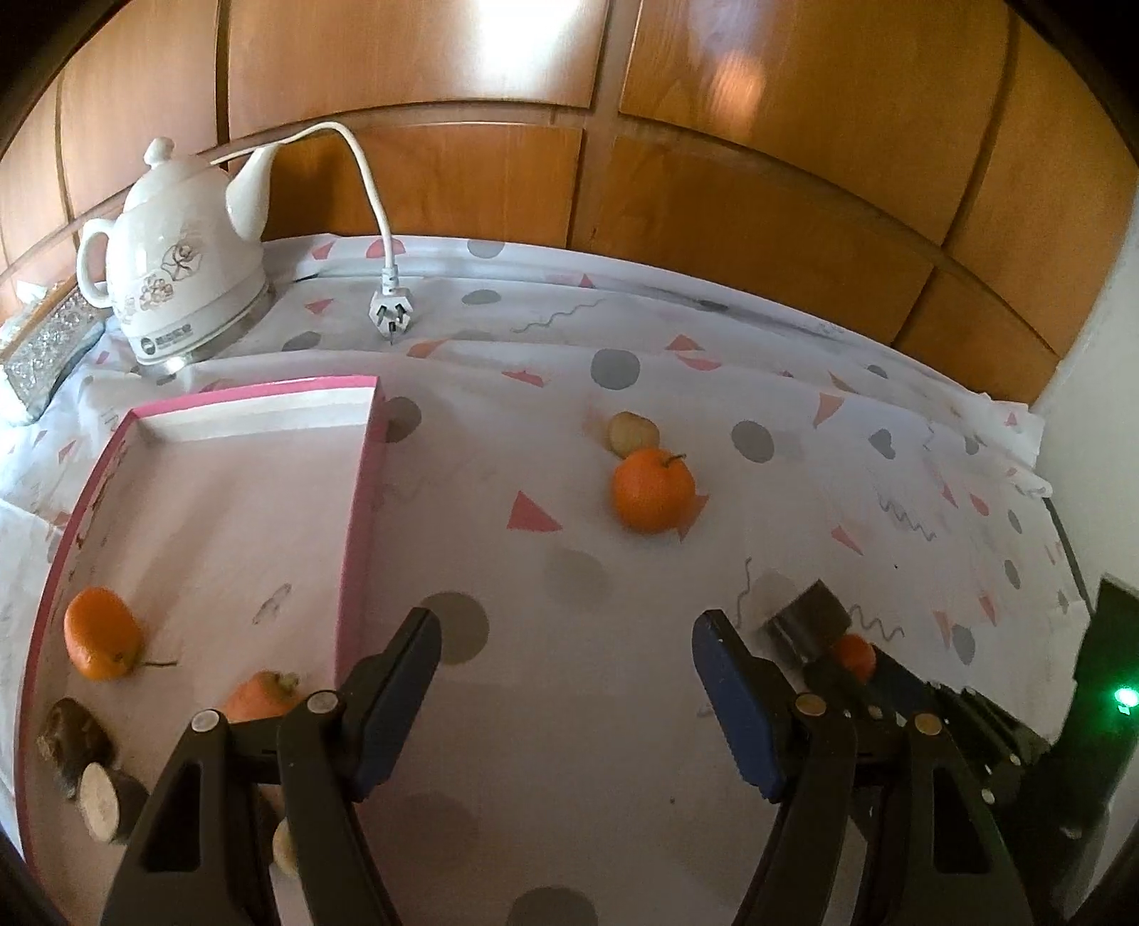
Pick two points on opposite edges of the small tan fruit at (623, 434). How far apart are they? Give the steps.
Actual span ≈ 2.7 cm
Edges: (606, 440), (655, 424)
Apparent span = √((655 − 606)² + (440 − 424)²) = 52 px
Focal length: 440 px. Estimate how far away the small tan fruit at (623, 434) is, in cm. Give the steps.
Depth = focal length × actual span / apparent span = 440 × 2.7 / 52 = 22.8 cm
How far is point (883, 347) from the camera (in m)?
0.374
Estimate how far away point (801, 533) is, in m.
0.223
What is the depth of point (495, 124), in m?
0.262
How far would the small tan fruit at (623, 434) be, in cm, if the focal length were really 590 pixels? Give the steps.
Depth = focal length × actual span / apparent span = 590 × 2.7 / 52 = 30.6 cm
